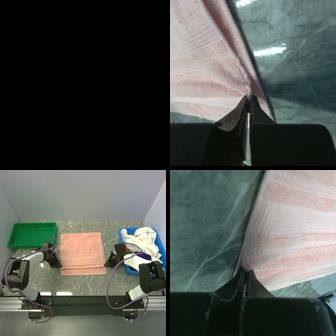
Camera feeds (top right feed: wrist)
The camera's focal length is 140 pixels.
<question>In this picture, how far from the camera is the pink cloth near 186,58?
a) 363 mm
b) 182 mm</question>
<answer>b</answer>
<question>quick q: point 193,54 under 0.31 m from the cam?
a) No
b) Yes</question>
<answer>b</answer>
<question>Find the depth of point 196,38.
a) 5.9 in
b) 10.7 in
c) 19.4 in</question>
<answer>a</answer>
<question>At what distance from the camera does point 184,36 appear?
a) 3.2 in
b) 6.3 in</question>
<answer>b</answer>
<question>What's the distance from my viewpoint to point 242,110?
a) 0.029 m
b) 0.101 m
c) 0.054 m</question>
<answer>b</answer>
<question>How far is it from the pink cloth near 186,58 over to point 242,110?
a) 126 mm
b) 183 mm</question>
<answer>a</answer>
